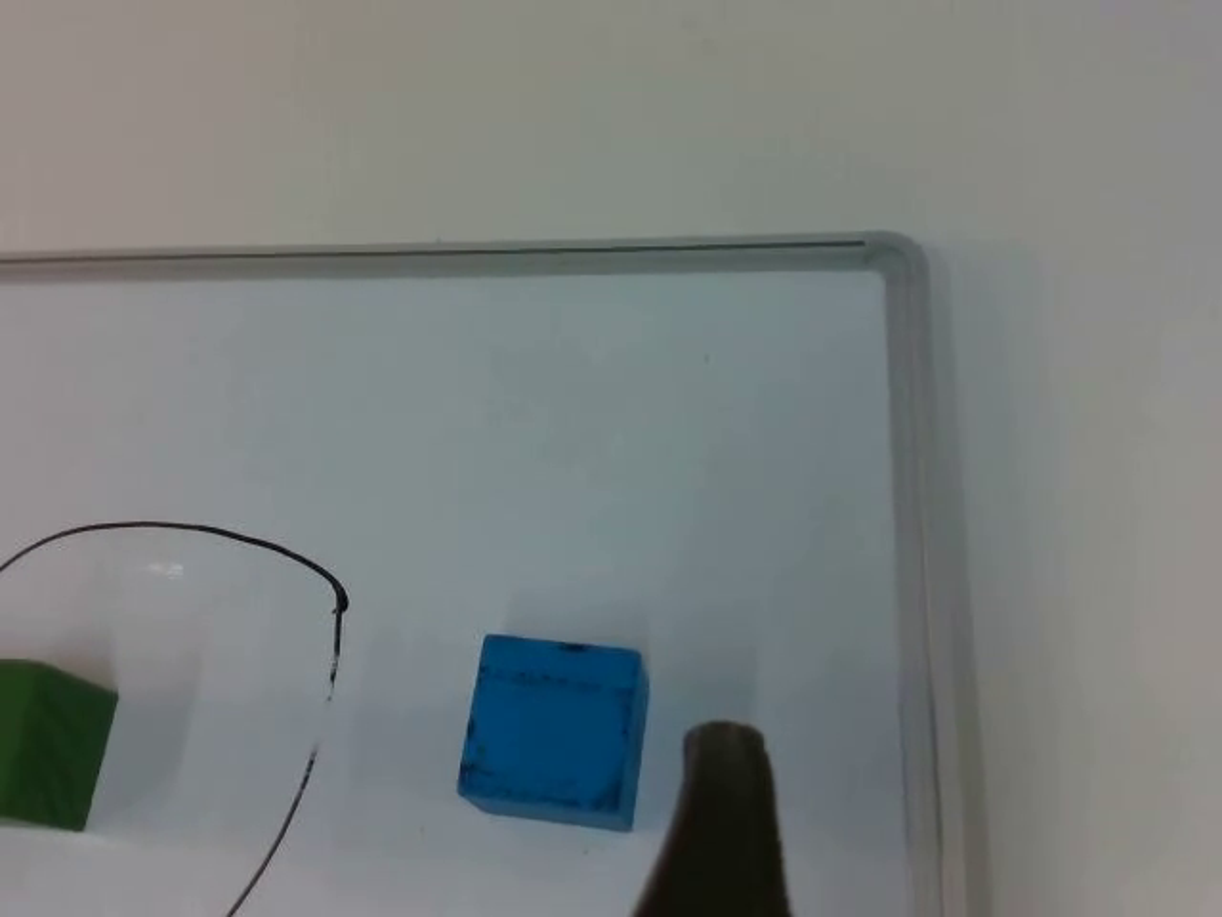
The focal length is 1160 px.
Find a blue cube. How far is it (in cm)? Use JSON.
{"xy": [550, 730], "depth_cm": 35.3}
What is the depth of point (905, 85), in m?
0.507
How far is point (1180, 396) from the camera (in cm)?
43.1
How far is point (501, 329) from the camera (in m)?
0.475
